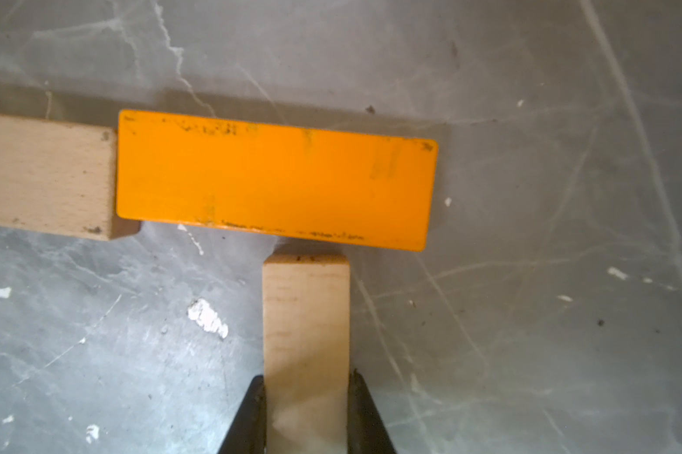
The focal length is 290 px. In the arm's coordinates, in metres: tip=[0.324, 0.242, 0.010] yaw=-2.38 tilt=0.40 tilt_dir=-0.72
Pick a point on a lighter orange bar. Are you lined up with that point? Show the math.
Lighter orange bar: pixel (337, 186)
Going straight down, the gripper lands at: (302, 392)
Gap right in the picture ≈ 0.009 m
Gap up in the picture ≈ 0.060 m
Picture right, in the arm's axes = (cos(yaw), sin(yaw)) = (cos(-2.38), sin(-2.38)) = (-0.724, -0.690)
Picture up, in the arm's axes = (-sin(yaw), cos(yaw)) = (0.690, -0.724)
Move = gap right * picture right + gap up * picture up = 0.009 * (-0.724, -0.690) + 0.060 * (0.690, -0.724) = (0.035, -0.050) m
New position = tip + move = (0.324, 0.242) + (0.035, -0.050) = (0.359, 0.192) m
Length of the move = sqrt(0.035^2 + (-0.050)^2) = 0.061 m
Lined up (within 0.02 m)? 0.061 >= 0.02, so no
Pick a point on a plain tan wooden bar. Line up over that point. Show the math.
Plain tan wooden bar: pixel (14, 172)
Going straight down, the gripper lands at: (302, 392)
Gap right in the picture ≈ -0.082 m
Gap up in the picture ≈ 0.065 m
Picture right, in the arm's axes = (cos(yaw), sin(yaw)) = (cos(-2.38), sin(-2.38)) = (-0.724, -0.690)
Picture up, in the arm's axes = (-sin(yaw), cos(yaw)) = (0.690, -0.724)
Move = gap right * picture right + gap up * picture up = -0.082 * (-0.724, -0.690) + 0.065 * (0.690, -0.724) = (0.104, 0.010) m
New position = tip + move = (0.324, 0.242) + (0.104, 0.010) = (0.428, 0.252) m
Length of the move = sqrt(0.104^2 + 0.010^2) = 0.104 m
Lined up before the move (within 0.02 m)? 0.104 >= 0.02, so no
